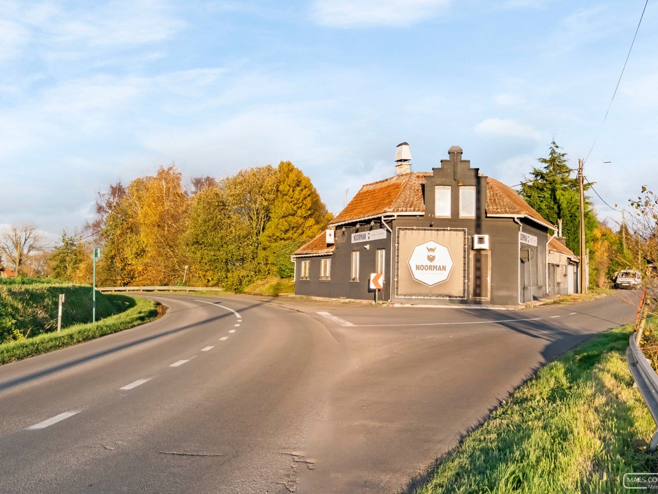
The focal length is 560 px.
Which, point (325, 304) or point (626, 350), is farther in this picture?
point (325, 304)

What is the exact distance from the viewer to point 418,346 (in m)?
12.8

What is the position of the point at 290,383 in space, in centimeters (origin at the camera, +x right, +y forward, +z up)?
(-58, 853, -207)

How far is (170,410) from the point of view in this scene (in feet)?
22.3

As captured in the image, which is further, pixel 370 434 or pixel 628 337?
pixel 628 337

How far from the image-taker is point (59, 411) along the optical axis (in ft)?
22.1

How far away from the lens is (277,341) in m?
13.9

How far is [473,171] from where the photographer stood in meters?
30.1

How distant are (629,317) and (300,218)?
35523 millimetres

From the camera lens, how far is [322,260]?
3704cm

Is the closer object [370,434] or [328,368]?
[370,434]

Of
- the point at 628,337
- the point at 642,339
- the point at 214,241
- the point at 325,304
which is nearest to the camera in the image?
the point at 642,339

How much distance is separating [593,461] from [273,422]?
129 inches

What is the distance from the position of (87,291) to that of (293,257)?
15.6 meters

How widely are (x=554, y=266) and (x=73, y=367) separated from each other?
3707 cm

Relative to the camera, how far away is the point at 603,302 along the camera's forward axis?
33384 mm

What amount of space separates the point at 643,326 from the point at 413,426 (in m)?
4.30

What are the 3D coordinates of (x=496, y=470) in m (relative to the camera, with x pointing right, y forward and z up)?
(1.28, 4.30, -1.71)

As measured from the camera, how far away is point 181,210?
198 ft

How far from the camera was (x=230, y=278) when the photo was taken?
49498 mm

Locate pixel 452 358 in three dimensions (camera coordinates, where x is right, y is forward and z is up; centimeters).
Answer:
(244, 1104, -219)

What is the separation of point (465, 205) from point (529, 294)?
22.1 ft

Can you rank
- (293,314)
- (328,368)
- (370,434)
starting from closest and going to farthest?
(370,434) < (328,368) < (293,314)
